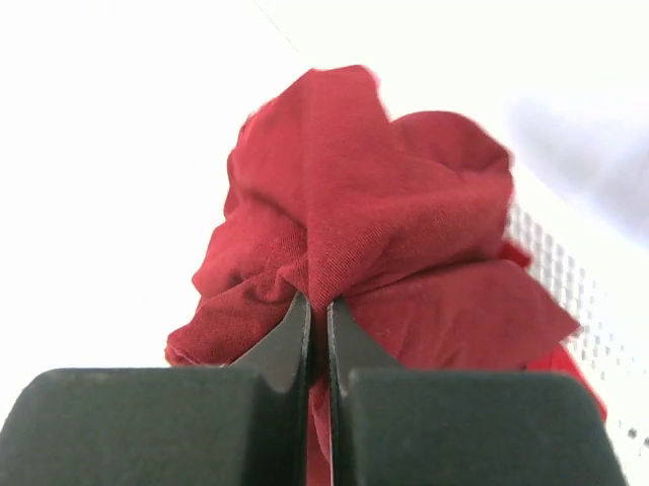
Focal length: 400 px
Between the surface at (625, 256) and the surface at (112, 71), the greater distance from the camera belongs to the surface at (112, 71).
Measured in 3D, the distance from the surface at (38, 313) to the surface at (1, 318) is 0.04 m.
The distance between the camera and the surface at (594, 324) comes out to 0.29 m.
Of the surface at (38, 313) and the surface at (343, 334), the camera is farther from the surface at (38, 313).
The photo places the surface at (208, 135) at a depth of 0.43 m.
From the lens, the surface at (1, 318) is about 0.41 m away.
